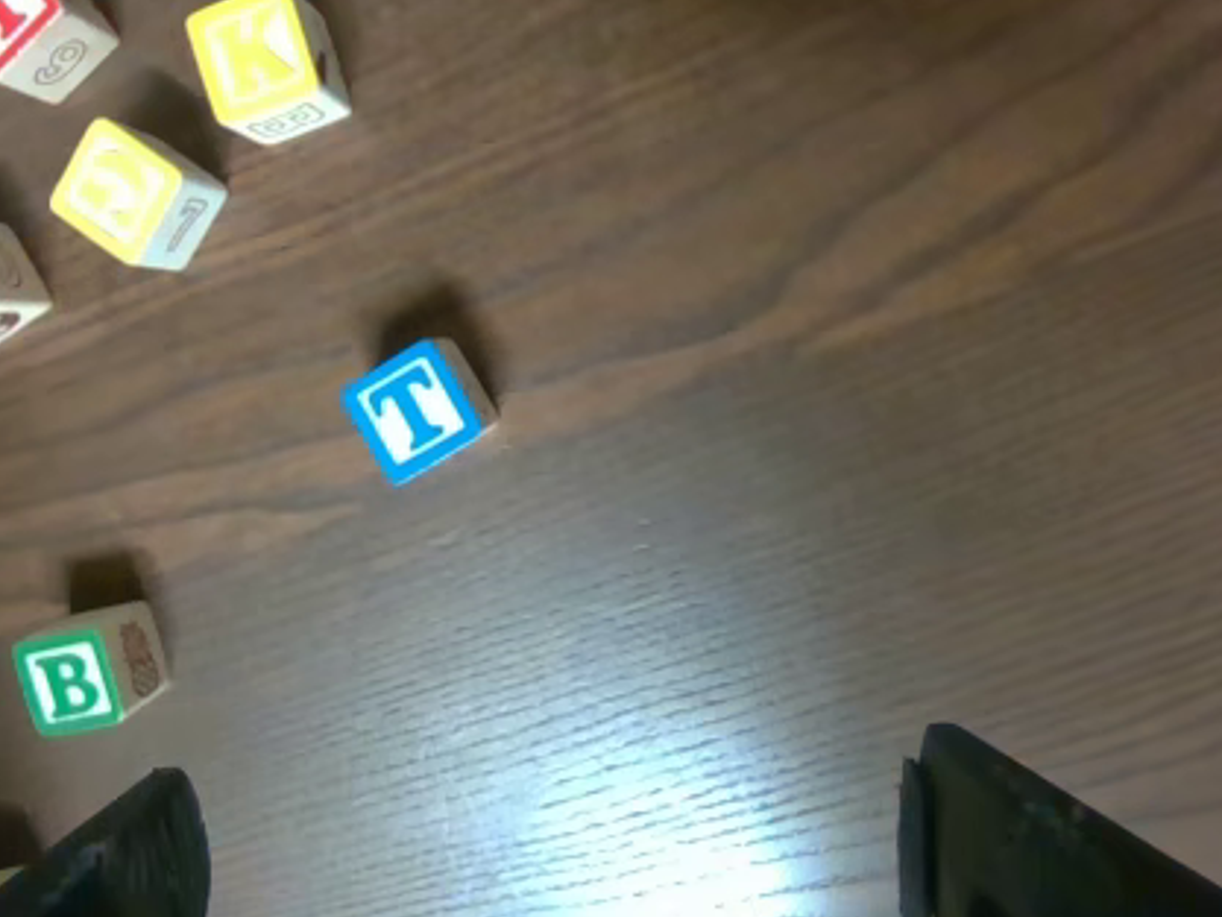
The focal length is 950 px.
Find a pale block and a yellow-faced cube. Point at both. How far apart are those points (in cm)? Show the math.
Pale block: pixel (92, 660), depth ≈ 28.3 cm
Yellow-faced cube: pixel (139, 194), depth ≈ 26.0 cm
Offset in the image plane ≈ 13.4 cm
Depth offset = 28.3 − 26.0 = 2.3 cm
Total distance = √(offset in the image plane² + depth offset²) = √(13.4² + 2.3²) = 13.6 cm
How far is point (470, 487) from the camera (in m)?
0.29
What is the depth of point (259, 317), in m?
0.29
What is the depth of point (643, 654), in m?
0.29
